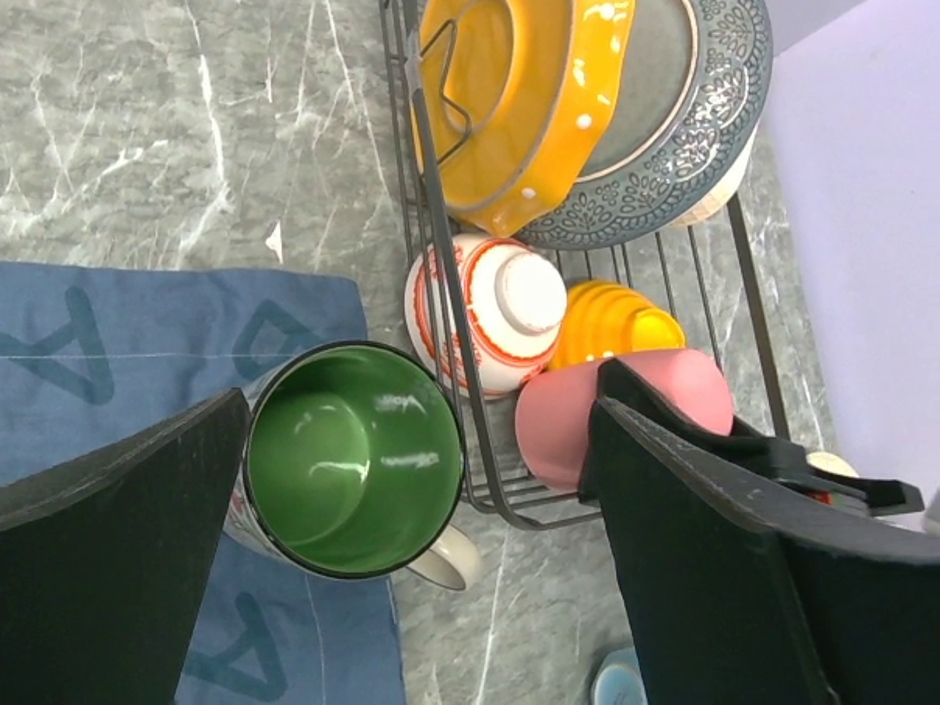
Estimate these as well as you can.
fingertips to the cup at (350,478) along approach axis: 79 millimeters.
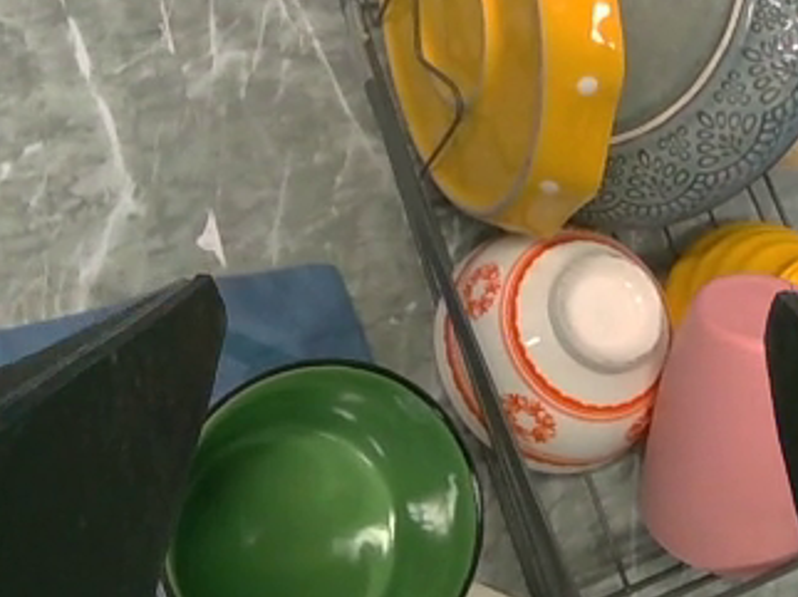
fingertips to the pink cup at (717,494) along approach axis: 69 millimeters.
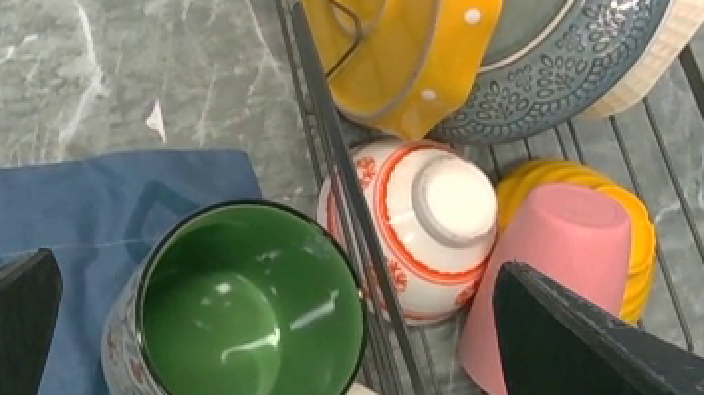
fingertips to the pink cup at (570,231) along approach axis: 141 millimeters.
